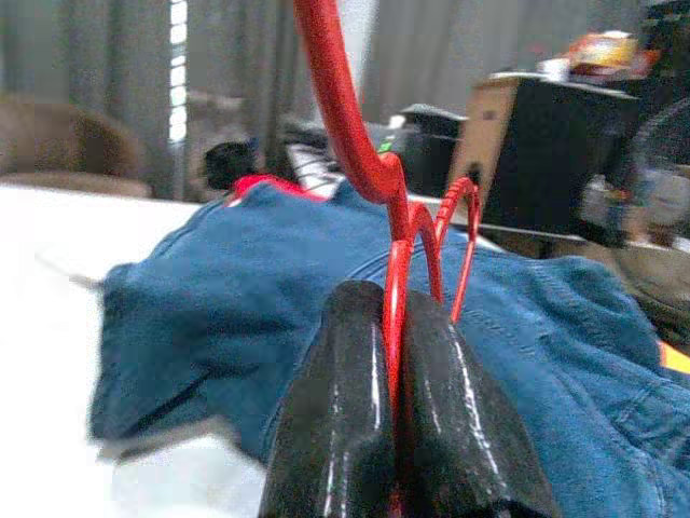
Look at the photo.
[request] If you stretched a string from pixel [673, 180] straight to pixel [16, 412], how long would it be? [millimetres]
[reply] 1047 millimetres
[request] How far does pixel [649, 478] lie from the point of view of this shot? [millimetres]
[reply] 199 millimetres
[request] Looking at this photo, is pixel [567, 414] or pixel [673, 180] farther from where the picture was taken?
[reply] pixel [673, 180]
[request] What distance is pixel [16, 412] from the camera at? [millimetres]
[reply] 271 millimetres
